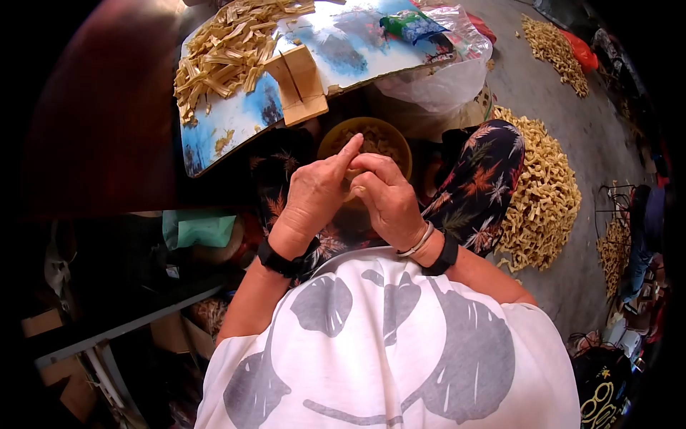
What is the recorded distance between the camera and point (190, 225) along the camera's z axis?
0.555 meters

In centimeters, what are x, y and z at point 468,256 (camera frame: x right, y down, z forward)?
(17.9, 3.3, 27.6)

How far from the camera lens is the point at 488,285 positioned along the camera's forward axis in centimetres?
25.4

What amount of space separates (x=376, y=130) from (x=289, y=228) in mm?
431

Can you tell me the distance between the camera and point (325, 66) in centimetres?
30.3

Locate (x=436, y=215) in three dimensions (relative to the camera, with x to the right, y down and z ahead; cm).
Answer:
(18.4, -3.5, 40.2)

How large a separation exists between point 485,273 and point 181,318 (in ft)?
2.771

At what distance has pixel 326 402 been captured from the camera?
124 millimetres

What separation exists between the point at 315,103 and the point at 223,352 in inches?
14.86

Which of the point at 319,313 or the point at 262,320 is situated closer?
the point at 319,313

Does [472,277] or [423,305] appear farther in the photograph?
[472,277]

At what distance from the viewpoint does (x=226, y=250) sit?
0.771 metres

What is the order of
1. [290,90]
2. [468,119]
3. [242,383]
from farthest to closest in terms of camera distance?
[468,119] → [290,90] → [242,383]

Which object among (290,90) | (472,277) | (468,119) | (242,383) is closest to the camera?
(242,383)

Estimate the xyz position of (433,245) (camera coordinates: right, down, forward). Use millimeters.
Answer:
(123, 16, 281)

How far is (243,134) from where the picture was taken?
13.40 inches

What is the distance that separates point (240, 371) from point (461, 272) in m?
0.304

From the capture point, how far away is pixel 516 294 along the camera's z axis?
0.241 meters

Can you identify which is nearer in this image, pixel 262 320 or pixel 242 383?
pixel 242 383

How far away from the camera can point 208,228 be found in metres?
0.631

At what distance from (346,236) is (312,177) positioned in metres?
0.222

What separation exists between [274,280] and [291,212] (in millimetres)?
91

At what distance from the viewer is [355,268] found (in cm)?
28.1
